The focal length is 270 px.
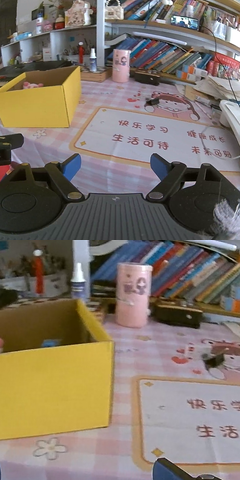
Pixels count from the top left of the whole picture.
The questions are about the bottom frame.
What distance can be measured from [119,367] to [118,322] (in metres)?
0.234

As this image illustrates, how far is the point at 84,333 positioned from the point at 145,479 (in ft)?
0.790

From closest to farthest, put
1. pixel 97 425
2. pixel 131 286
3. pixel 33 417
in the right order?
pixel 33 417, pixel 97 425, pixel 131 286

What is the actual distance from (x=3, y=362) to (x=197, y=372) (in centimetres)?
35.0

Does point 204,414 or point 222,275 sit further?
point 222,275

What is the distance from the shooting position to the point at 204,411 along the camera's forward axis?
1.246 ft

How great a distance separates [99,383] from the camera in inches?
11.83

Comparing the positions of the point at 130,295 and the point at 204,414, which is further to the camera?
the point at 130,295

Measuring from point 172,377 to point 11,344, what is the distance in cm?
29.0

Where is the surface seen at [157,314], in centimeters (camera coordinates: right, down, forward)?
(10.3, -12.4, 72.0)

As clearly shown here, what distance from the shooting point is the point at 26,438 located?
0.302 m

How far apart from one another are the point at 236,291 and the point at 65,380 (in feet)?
2.285

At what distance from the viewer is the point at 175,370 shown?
1.604 feet

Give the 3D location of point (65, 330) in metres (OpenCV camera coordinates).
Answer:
(-0.096, -0.055, 0.470)

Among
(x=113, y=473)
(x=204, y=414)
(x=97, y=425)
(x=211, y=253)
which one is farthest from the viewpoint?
(x=211, y=253)

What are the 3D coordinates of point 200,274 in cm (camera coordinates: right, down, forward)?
(26.3, -27.7, 80.8)

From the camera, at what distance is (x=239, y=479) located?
0.870 feet

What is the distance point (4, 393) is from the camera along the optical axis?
26.9 centimetres

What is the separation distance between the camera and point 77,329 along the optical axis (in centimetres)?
47.3

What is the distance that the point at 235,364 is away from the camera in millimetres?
535

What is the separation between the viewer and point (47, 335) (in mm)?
465

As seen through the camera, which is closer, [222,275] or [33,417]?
[33,417]

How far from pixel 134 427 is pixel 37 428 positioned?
0.402 ft
